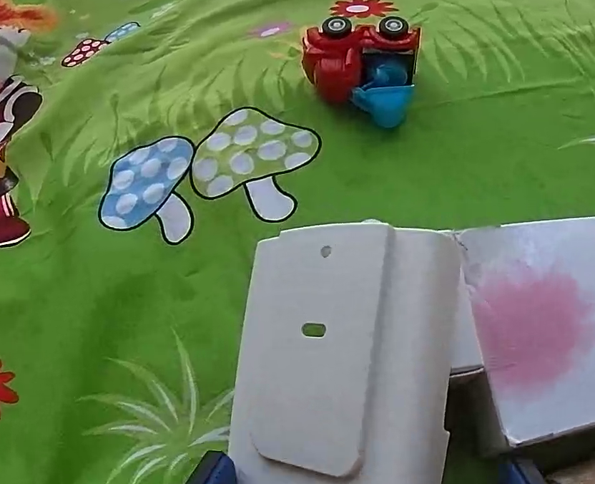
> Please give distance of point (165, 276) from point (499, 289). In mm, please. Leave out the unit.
121
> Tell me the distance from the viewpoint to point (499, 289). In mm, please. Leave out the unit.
114
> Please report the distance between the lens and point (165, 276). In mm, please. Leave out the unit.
167
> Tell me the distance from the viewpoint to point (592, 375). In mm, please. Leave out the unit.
97
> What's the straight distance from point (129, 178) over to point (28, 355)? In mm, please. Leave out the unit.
90
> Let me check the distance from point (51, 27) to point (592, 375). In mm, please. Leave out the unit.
401
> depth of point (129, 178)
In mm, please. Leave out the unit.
196
